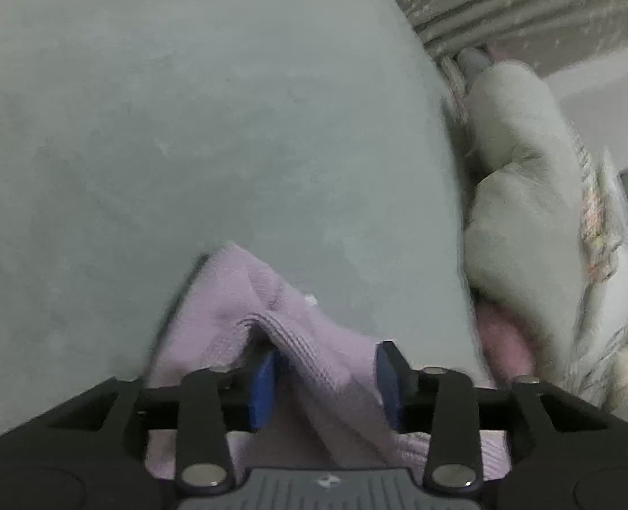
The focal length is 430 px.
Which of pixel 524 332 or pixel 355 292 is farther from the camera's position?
pixel 524 332

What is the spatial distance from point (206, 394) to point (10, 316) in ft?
0.348

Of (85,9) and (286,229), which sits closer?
(85,9)

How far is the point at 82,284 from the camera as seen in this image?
0.549ft

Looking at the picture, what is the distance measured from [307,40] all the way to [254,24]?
109mm

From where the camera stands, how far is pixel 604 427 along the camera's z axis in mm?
67

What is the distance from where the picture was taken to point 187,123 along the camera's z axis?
0.826 ft

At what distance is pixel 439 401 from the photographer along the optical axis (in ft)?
0.286

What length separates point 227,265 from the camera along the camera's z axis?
0.625 ft

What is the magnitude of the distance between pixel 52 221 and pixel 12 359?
6.3 cm

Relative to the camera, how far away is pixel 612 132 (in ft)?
5.777

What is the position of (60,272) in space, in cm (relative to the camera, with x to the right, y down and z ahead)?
(-10.9, 0.8, 16.0)

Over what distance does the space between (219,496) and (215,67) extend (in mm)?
303

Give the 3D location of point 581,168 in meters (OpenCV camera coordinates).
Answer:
(0.586, -0.189, 0.788)

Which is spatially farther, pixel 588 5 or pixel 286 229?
pixel 588 5

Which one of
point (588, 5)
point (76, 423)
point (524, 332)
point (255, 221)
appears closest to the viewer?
point (76, 423)

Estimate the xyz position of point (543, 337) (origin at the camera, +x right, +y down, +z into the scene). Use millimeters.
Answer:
(382, 139, 628)

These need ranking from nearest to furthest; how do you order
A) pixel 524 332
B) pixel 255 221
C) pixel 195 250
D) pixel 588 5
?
pixel 195 250 → pixel 255 221 → pixel 524 332 → pixel 588 5

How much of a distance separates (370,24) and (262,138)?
58.1cm

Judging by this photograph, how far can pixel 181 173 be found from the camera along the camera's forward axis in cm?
23.8

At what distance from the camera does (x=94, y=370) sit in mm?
160

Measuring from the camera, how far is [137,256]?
0.647 ft

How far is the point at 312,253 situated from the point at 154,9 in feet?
0.723
